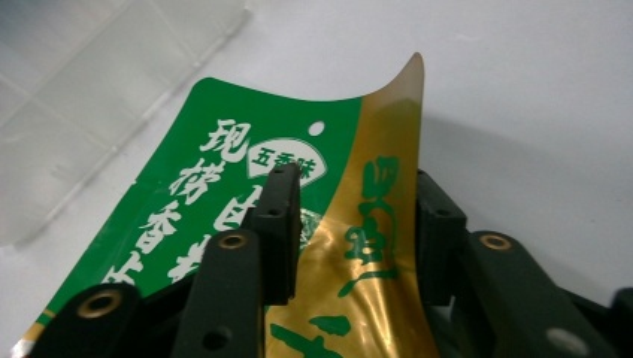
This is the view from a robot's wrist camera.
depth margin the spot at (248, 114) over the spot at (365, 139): 50 mm
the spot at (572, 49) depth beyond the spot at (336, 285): 28 mm
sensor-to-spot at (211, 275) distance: 60 mm
